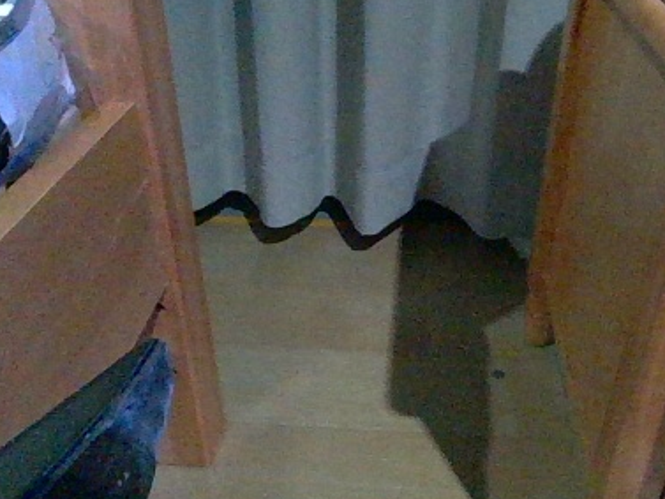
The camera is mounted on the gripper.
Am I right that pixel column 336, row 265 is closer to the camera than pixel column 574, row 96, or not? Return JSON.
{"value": false}
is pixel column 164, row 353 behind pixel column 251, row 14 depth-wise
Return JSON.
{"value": false}
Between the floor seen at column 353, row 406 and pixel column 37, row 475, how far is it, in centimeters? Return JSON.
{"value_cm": 72.0}
